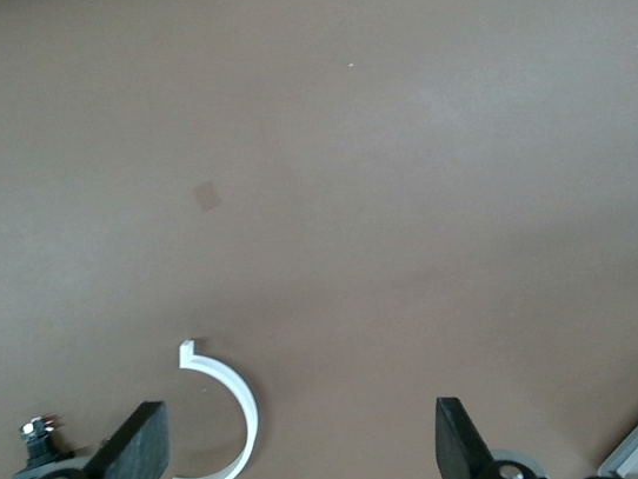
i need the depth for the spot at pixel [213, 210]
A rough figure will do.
516 mm
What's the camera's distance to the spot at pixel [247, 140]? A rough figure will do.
510 mm
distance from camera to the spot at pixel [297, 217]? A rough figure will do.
515 mm
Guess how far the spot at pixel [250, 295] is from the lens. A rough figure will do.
523 mm
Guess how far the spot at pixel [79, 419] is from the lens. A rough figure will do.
535 mm
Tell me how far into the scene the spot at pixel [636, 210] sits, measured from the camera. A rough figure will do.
510 mm
